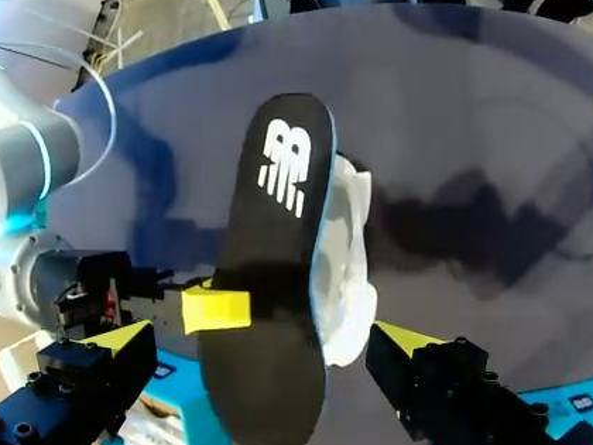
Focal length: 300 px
the spot at pixel 374,134 compared to the spot at pixel 196,308, nearer - the spot at pixel 196,308
depth to the spot at pixel 408,341 - 8.5 cm
the spot at pixel 290,170 distance to camera - 17.5 cm
Euclidean distance the spot at pixel 196,308 to the spot at pixel 290,170 - 9.7 cm
the spot at pixel 374,134 / the spot at pixel 408,341 distance - 37.2 cm
range to the spot at pixel 172,410 - 54.4 cm
camera range gap the spot at pixel 136,222 over the spot at pixel 232,236 - 37.4 cm
distance the spot at pixel 172,410 to the spot at pixel 232,236 - 60.9 cm
